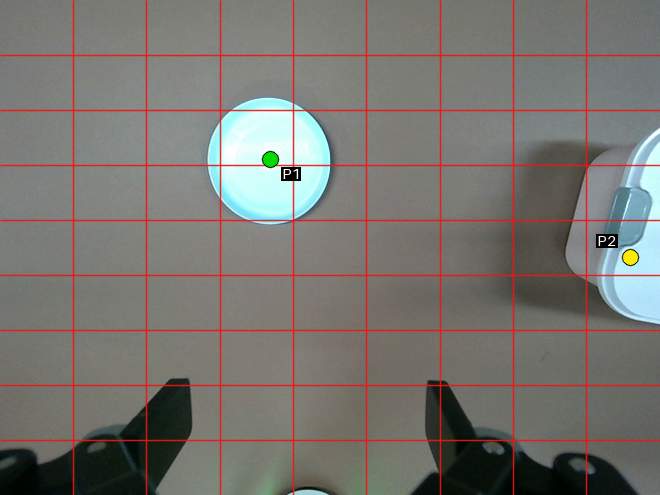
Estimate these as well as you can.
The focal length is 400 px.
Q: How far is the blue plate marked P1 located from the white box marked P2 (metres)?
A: roughly 0.485 meters
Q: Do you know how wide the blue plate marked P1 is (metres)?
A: roughly 0.185 meters
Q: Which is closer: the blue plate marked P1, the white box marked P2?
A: the white box
